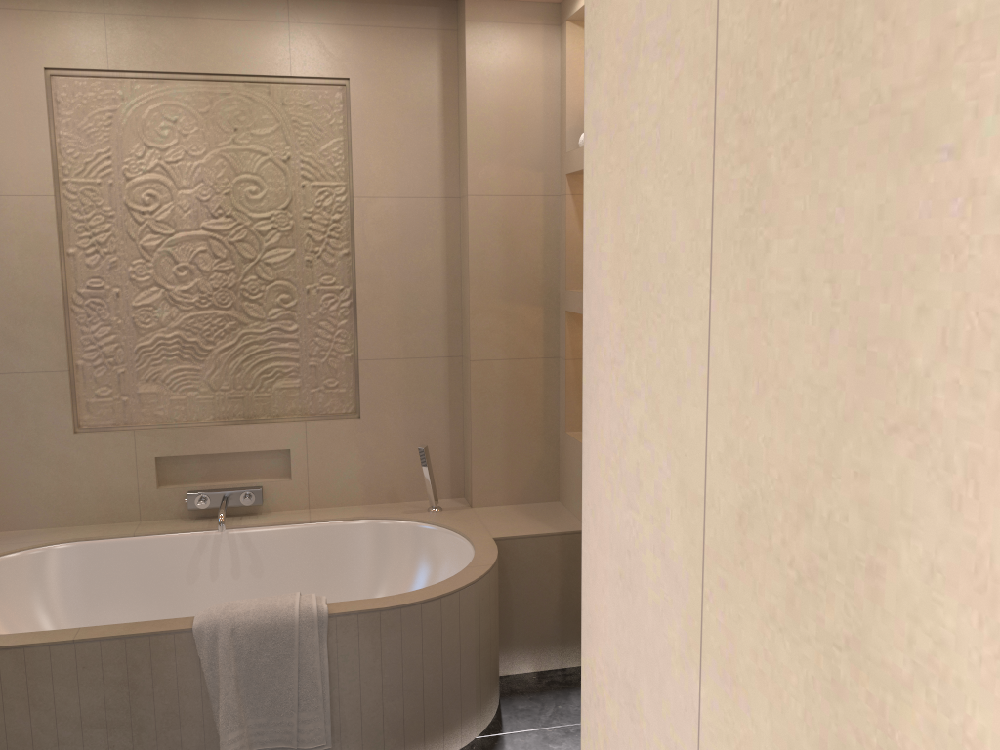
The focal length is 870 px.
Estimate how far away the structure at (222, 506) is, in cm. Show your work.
Edge pixels: (184, 502), (262, 497)
Actual span ≈ 29.7 cm
Span in the image = √((262 - 184)² + (502 - 497)²) = 78 px
Depth = focal length · actual span / span in the image = 870 · 29.7 / 78 = 331.3 cm
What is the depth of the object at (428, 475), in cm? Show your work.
Edge pixels: (420, 446), (436, 511)
Actual span ≈ 26.4 cm
Span in the image = √((436 - 420)² + (511 - 446)²) = 67 px
Depth = focal length · actual span / span in the image = 870 · 26.4 / 67 = 342.8 cm
